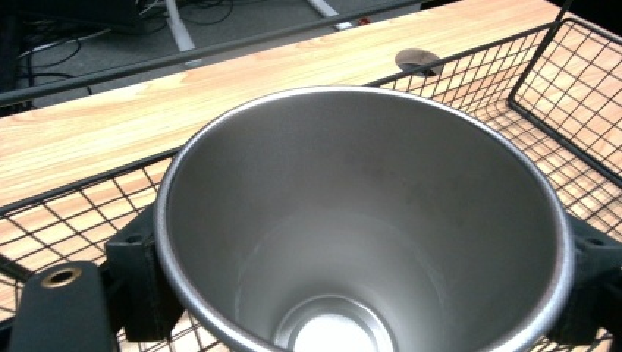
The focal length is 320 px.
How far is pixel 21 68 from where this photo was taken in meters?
1.307

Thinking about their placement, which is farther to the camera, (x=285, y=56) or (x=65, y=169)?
(x=285, y=56)

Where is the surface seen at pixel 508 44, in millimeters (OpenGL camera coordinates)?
(221, 148, -355)

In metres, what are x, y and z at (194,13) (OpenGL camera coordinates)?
(-0.599, 0.833, -1.622)

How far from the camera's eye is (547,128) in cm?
26.8

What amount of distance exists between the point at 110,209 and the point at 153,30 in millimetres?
1629

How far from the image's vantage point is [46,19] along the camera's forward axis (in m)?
1.412

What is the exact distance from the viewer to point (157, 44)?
1.451 m

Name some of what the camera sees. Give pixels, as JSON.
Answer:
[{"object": "steel cup", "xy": [360, 220]}]

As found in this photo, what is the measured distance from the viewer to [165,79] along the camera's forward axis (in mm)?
289

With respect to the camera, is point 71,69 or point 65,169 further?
point 71,69

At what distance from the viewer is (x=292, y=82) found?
29.4 cm

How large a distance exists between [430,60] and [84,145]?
0.321 meters

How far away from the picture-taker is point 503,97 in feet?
0.963

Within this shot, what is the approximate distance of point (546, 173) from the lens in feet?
0.784

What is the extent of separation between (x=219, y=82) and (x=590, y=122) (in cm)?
33.1

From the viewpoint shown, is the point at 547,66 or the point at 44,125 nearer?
the point at 44,125

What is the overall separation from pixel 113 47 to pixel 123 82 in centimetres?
28.0
